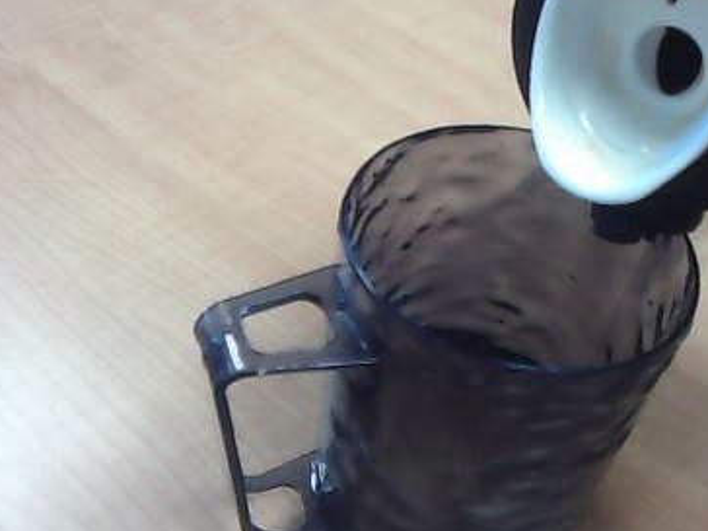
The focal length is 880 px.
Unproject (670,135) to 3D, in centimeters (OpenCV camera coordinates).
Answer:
(5.5, -2.3, 15.1)

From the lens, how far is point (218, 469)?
9.58 inches

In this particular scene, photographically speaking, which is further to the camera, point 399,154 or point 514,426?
point 399,154

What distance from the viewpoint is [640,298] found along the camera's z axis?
7.91 inches

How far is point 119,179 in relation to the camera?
323 mm

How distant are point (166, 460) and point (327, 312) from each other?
0.090m

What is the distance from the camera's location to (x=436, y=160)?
0.670 feet

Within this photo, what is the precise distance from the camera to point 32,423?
24.9cm

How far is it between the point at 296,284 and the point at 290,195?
15.0 centimetres

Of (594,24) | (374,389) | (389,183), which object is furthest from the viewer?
(389,183)

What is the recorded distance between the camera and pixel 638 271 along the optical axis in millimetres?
200

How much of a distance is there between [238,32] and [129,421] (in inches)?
8.38

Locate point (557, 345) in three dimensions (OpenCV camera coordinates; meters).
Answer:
(0.056, 0.022, 0.240)

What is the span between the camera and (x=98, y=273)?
29.0 cm

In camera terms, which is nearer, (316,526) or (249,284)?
(316,526)

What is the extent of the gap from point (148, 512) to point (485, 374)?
116mm

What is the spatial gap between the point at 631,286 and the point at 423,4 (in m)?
0.279

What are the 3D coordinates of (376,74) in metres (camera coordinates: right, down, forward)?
(0.010, -0.085, 0.393)

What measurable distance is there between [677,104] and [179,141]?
0.229m

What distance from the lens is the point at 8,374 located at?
260mm

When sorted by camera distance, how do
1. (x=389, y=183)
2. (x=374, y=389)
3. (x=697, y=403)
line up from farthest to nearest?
(x=697, y=403)
(x=389, y=183)
(x=374, y=389)

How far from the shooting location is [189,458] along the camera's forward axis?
245mm

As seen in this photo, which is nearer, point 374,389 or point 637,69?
point 637,69
